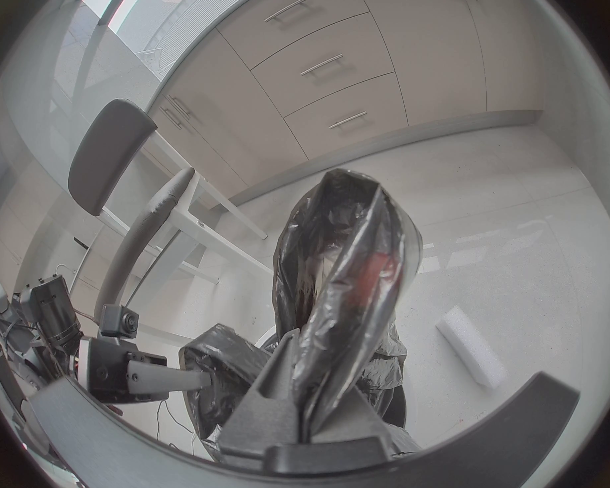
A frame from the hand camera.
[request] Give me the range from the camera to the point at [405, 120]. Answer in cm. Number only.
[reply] 52
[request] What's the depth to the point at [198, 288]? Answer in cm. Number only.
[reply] 83
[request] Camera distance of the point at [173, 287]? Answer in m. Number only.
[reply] 1.00
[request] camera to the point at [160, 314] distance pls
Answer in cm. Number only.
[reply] 93
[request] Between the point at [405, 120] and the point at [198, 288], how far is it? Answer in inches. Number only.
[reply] 49
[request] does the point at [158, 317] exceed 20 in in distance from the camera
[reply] yes
